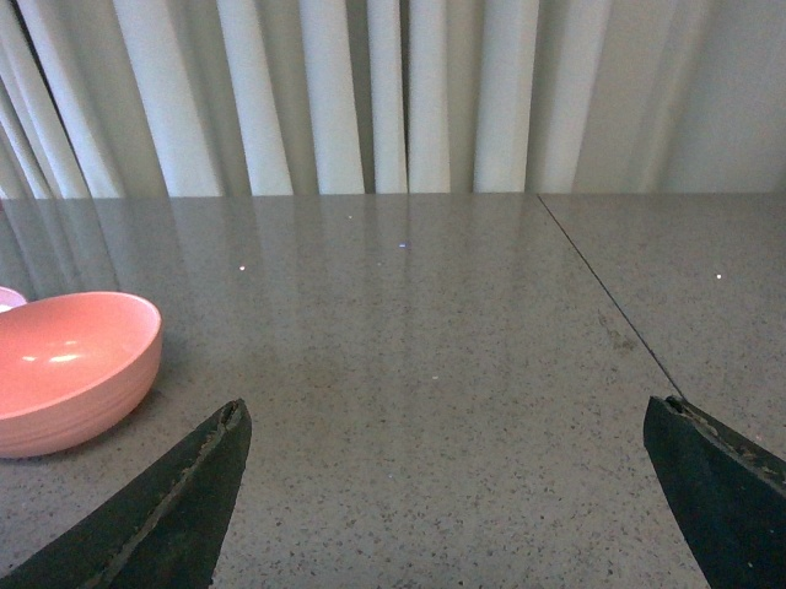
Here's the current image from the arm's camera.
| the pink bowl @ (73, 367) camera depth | 13.9 in |
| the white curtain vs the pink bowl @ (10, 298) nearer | the pink bowl |
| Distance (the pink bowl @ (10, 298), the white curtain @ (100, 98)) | 15.1 in |
